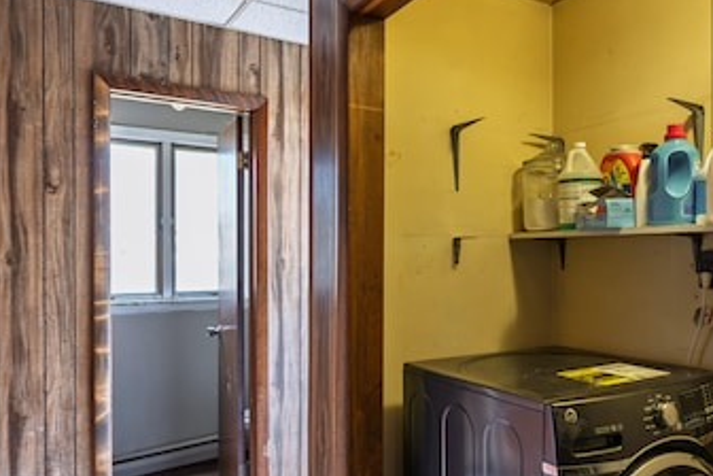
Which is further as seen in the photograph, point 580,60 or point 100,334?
point 100,334

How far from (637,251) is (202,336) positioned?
2.97 meters

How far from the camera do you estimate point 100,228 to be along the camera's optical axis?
2.70 metres

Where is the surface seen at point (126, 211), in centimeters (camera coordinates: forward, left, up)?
(408, 143, 15)

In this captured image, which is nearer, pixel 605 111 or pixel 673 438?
pixel 673 438

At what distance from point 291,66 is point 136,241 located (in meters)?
1.71

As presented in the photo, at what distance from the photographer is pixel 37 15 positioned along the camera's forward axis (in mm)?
2657

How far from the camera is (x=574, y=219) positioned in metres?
1.81

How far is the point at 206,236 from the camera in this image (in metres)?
4.28

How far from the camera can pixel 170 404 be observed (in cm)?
391

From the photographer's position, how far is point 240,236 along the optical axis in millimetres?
3124

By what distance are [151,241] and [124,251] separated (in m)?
0.17

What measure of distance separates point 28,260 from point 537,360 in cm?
206

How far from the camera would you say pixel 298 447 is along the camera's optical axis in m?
3.01

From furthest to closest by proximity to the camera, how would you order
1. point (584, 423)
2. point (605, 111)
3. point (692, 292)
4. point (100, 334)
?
point (100, 334) → point (605, 111) → point (692, 292) → point (584, 423)

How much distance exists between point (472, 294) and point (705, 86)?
3.35 feet

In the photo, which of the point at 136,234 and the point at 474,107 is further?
the point at 136,234

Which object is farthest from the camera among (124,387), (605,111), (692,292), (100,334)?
(124,387)

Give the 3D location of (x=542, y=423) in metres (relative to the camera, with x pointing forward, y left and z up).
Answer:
(1.25, -0.42, -0.42)

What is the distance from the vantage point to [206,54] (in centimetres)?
293

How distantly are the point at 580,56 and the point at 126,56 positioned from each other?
6.32ft

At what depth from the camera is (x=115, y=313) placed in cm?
379

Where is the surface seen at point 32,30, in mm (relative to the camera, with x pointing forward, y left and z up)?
(2647, 1258, 816)
